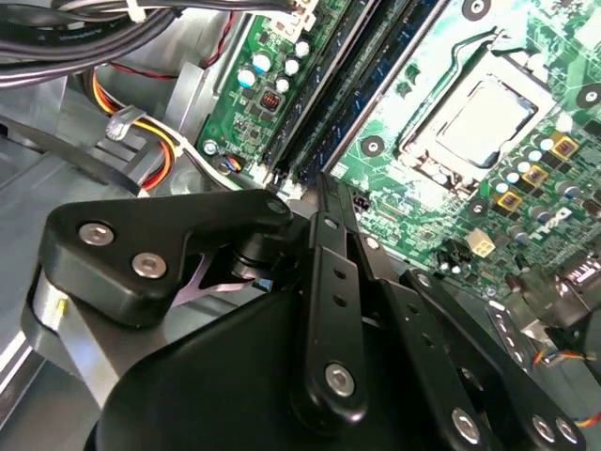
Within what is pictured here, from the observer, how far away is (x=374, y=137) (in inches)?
7.62

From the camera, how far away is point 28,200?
0.120 meters

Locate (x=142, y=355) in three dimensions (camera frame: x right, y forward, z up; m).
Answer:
(-0.028, 0.066, -0.024)

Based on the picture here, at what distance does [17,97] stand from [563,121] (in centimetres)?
24.4

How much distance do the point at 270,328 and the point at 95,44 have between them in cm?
10.7

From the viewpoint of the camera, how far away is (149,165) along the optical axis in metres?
0.168

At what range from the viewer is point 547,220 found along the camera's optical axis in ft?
0.700

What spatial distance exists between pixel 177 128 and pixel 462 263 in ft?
0.606

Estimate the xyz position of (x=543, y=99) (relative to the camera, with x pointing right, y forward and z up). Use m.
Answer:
(0.116, 0.175, 0.059)

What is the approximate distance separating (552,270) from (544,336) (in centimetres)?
4.4

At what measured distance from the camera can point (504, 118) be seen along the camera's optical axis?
0.181 meters

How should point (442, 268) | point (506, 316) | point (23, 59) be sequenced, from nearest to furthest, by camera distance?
point (23, 59), point (442, 268), point (506, 316)

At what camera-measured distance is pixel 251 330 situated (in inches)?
2.88

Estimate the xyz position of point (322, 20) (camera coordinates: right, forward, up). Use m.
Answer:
(0.010, 0.161, 0.089)

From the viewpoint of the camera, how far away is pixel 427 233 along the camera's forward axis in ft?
0.747

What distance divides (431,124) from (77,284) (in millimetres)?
169

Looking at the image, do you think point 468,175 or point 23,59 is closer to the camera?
point 23,59

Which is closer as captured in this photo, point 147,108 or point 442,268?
point 147,108

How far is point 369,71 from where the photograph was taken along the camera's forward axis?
0.167m

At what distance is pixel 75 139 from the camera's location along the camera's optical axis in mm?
161

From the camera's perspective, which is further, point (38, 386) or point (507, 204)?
point (507, 204)

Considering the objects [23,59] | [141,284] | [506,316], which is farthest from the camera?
[506,316]

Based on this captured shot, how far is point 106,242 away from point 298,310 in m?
0.042
